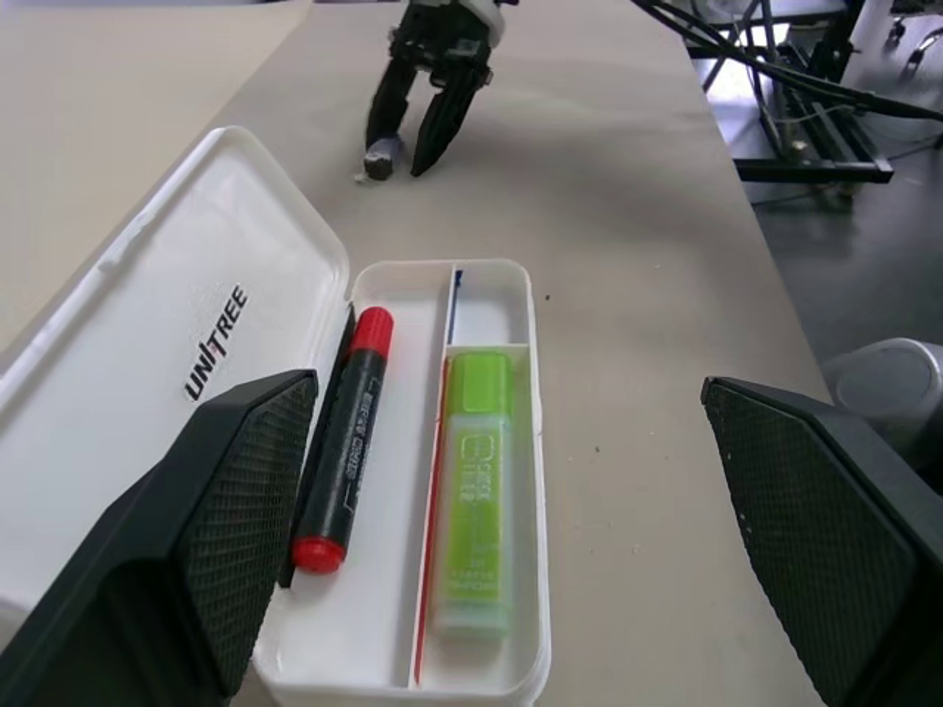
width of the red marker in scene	1.5 cm.
